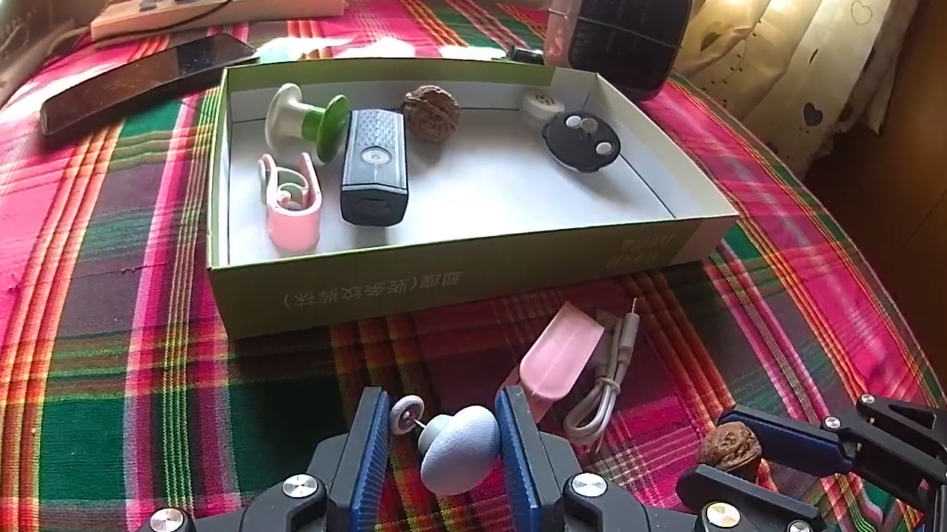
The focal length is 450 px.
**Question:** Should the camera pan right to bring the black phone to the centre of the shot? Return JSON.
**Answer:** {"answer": "no"}

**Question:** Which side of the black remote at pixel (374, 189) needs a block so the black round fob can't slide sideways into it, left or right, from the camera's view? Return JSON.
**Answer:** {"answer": "right"}

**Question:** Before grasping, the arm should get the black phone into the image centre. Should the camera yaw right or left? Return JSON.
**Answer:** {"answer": "left"}

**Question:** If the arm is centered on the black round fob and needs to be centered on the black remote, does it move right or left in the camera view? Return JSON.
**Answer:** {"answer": "left"}

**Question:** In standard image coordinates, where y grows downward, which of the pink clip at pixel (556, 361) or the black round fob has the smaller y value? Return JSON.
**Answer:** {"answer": "the black round fob"}

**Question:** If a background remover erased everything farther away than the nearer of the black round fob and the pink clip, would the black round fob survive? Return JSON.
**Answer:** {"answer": "no"}

